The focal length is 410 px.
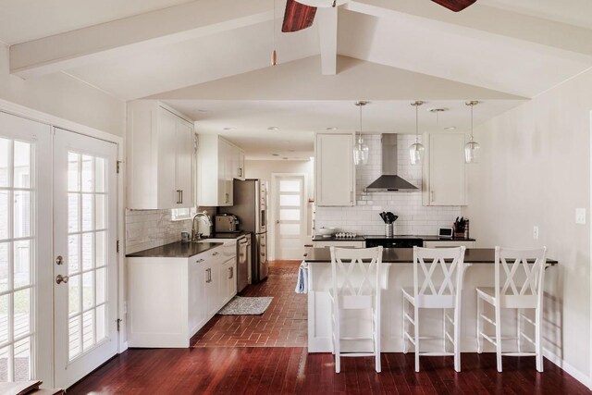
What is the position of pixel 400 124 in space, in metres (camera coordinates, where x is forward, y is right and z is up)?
(5.33, 1.37, 0.95)

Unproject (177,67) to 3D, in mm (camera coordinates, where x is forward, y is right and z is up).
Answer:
(3619, -1052, 1146)

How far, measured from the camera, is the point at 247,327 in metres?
4.66

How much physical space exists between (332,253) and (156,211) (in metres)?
2.41

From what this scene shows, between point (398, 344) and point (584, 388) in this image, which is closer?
point (584, 388)

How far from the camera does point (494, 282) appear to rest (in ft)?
12.8

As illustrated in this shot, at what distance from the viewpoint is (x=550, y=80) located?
11.5 feet

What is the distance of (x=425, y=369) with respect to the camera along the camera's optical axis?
3.52m

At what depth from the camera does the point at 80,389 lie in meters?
3.14

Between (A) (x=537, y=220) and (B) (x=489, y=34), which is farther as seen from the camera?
(A) (x=537, y=220)

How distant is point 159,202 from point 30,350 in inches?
68.2

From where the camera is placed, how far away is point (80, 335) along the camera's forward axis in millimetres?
3320

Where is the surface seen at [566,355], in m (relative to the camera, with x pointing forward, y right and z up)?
(3.46, 2.29, -1.34)

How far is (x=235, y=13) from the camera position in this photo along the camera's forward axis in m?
2.78

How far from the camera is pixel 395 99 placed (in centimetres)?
405

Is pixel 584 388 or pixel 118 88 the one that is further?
pixel 118 88

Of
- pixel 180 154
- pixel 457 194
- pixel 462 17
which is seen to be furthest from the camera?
pixel 457 194

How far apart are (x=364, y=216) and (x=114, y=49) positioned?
171 inches

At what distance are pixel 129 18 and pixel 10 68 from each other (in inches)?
32.0

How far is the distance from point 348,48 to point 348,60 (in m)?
0.18

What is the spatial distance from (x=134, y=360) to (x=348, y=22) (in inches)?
139

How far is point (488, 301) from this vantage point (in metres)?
3.50

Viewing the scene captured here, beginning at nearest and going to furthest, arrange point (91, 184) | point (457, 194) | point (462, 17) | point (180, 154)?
point (462, 17)
point (91, 184)
point (180, 154)
point (457, 194)
